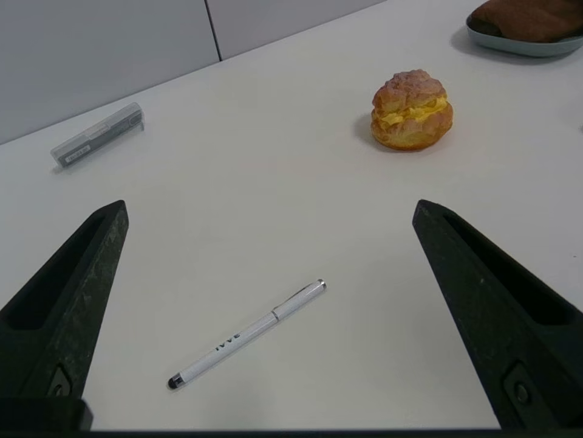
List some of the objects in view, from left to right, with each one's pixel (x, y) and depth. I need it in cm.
clear plastic case: [130, 117], 51.0 cm
white stylus pen: [307, 294], 30.5 cm
brown food item: [412, 111], 36.7 cm

